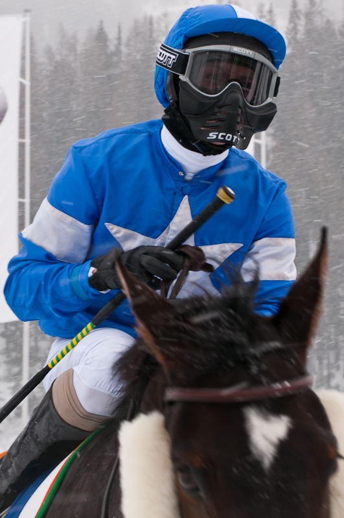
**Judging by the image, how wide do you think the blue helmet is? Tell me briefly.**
Looks like 0.7 ft.

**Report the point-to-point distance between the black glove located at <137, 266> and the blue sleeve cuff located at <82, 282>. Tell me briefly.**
0.6 ft

